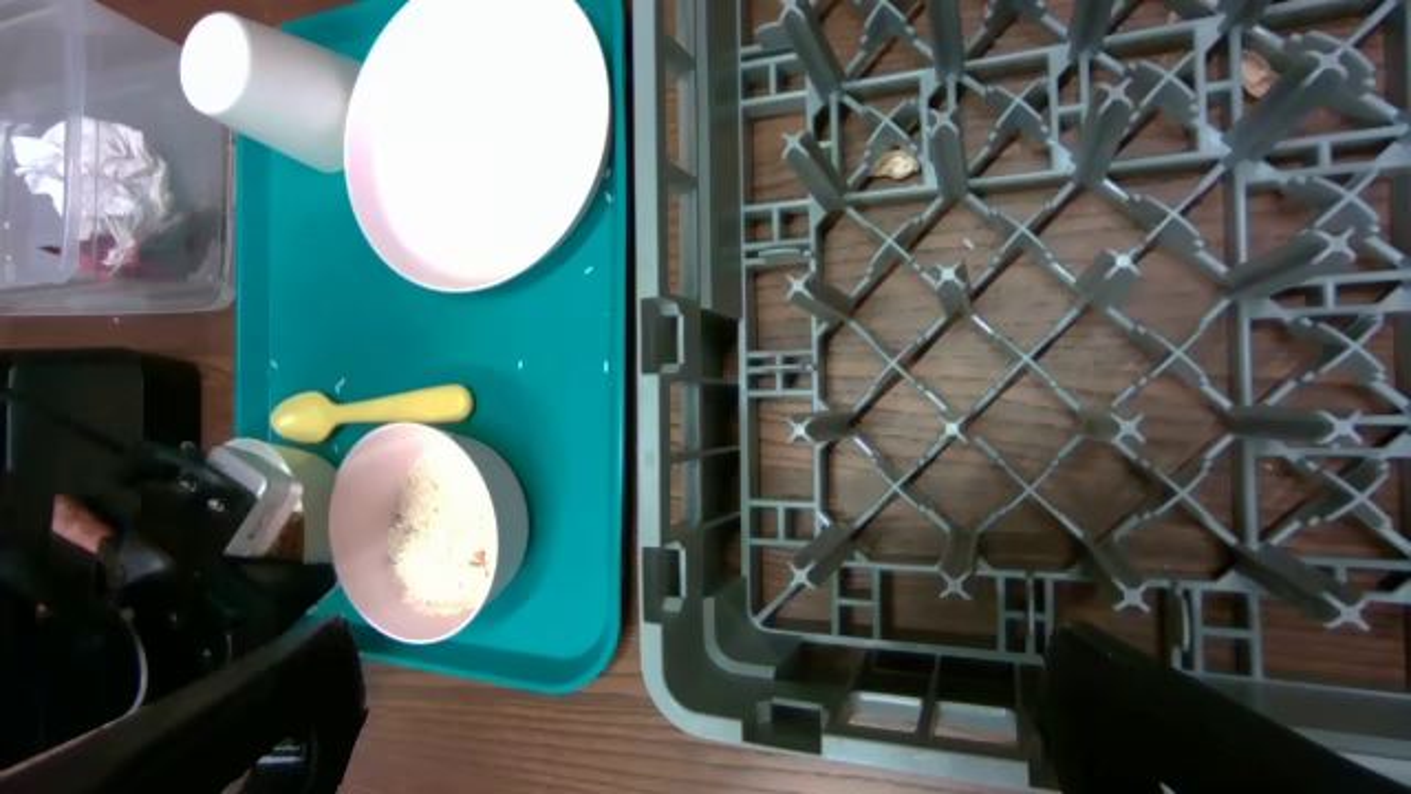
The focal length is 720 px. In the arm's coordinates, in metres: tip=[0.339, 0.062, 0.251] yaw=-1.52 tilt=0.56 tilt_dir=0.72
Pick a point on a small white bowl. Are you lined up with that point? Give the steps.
Small white bowl: at (375, 470)
Going straight down, the gripper lands at: (897, 473)
Gap right in the image ≈ -0.286 m
Gap up in the image ≈ -0.009 m
Image right, in the arm's axes = (cos(yaw), sin(yaw)) = (cos(-1.52), sin(-1.52)) = (0.051, -0.999)
Image up, in the arm's axes = (-sin(yaw), cos(yaw)) = (0.999, 0.051)
Move = gap right × image right + gap up × image up = -0.286 × (0.051, -0.999) + (-0.009) × (0.999, 0.051) = (-0.024, 0.285) m
Goal = tip + move = (0.339, 0.062) + (-0.024, 0.285) = (0.315, 0.347) m
Distance to move = √((-0.024)² + 0.285²) = 0.286 m
Lined up (within 0.02 m)? 0.286 ≥ 0.02, so no
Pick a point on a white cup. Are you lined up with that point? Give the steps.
White cup: at (267, 80)
Going straight down, the gripper lands at: (897, 473)
Gap right in the image ≈ -0.335 m
Gap up in the image ≈ 0.208 m
Image right, in the arm's axes = (cos(yaw), sin(yaw)) = (cos(-1.52), sin(-1.52)) = (0.051, -0.999)
Image up, in the arm's axes = (-sin(yaw), cos(yaw)) = (0.999, 0.051)
Move = gap right × image right + gap up × image up = -0.335 × (0.051, -0.999) + 0.208 × (0.999, 0.051) = (0.191, 0.345) m
Goal = tip + move = (0.339, 0.062) + (0.191, 0.345) = (0.530, 0.407) m
Distance to move = √(0.191² + 0.345²) = 0.394 m
Lined up (within 0.02 m)? 0.394 ≥ 0.02, so no
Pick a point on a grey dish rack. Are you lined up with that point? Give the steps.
Grey dish rack: at (728, 239)
Going straight down, the gripper lands at: (897, 473)
Gap right in the image ≈ -0.076 m
Gap up in the image ≈ 0.108 m
Image right, in the arm's axes = (cos(yaw), sin(yaw)) = (cos(-1.52), sin(-1.52)) = (0.051, -0.999)
Image up, in the arm's axes = (-sin(yaw), cos(yaw)) = (0.999, 0.051)
Move = gap right × image right + gap up × image up = -0.076 × (0.051, -0.999) + 0.108 × (0.999, 0.051) = (0.104, 0.081) m
Goal = tip + move = (0.339, 0.062) + (0.104, 0.081) = (0.443, 0.143) m
Distance to move = √(0.104² + 0.081²) = 0.132 m
Lined up (within 0.02 m)? 0.132 ≥ 0.02, so no
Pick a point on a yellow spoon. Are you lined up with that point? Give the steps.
Yellow spoon: at (305, 417)
Going straight down, the gripper lands at: (897, 473)
Gap right in the image ≈ -0.368 m
Gap up in the image ≈ 0.019 m
Image right, in the arm's axes = (cos(yaw), sin(yaw)) = (cos(-1.52), sin(-1.52)) = (0.051, -0.999)
Image up, in the arm's axes = (-sin(yaw), cos(yaw)) = (0.999, 0.051)
Move = gap right × image right + gap up × image up = -0.368 × (0.051, -0.999) + 0.019 × (0.999, 0.051) = (0.000, 0.369) m
Goal = tip + move = (0.339, 0.062) + (0.000, 0.369) = (0.339, 0.431) m
Distance to move = √(0.000² + 0.369²) = 0.369 m
Lined up (within 0.02 m)? 0.369 ≥ 0.02, so no
